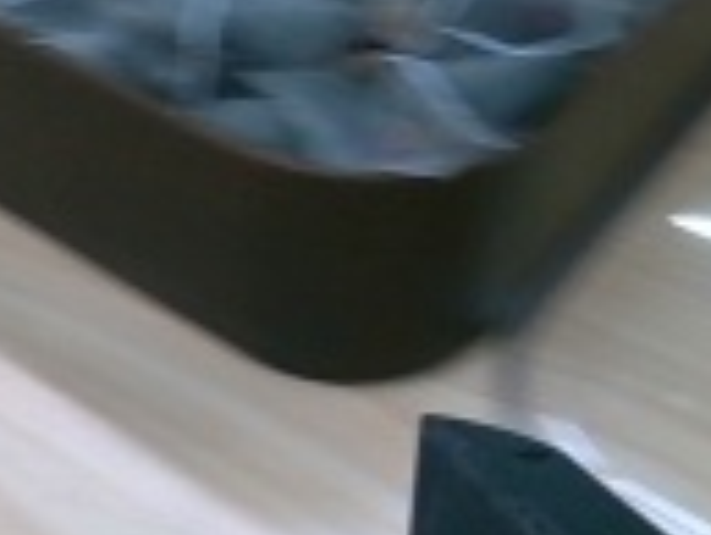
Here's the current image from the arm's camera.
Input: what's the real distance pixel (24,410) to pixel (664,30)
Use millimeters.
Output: Around 153 millimeters, point to point.
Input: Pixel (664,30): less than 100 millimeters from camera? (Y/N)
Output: N
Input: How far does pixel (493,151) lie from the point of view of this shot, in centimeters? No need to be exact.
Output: The depth is 23 centimeters.
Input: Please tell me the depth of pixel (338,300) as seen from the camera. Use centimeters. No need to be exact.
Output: The camera is 25 centimeters from pixel (338,300).
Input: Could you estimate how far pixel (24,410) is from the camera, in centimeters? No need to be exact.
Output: It's 26 centimeters away.
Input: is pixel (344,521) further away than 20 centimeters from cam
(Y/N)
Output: Y
